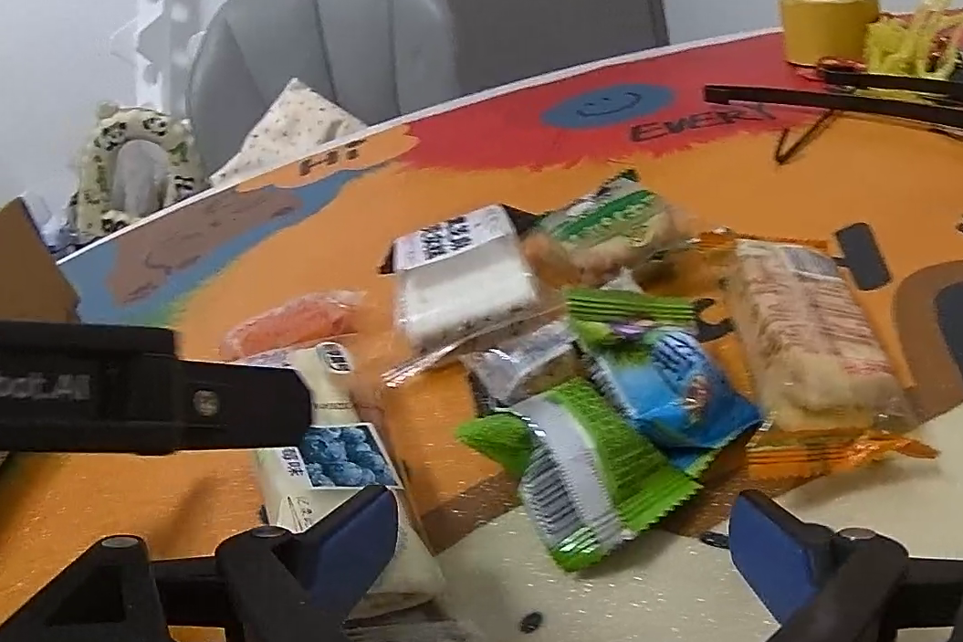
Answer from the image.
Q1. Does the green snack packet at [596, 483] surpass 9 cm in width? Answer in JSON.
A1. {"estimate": false}

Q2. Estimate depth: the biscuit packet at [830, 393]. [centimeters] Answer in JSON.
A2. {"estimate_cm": 16.6}

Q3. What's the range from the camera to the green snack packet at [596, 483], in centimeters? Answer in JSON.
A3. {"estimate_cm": 16.3}

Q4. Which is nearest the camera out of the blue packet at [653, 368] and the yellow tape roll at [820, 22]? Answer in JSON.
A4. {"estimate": "blue packet"}

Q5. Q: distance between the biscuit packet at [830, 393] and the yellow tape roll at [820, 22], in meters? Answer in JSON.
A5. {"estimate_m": 0.383}

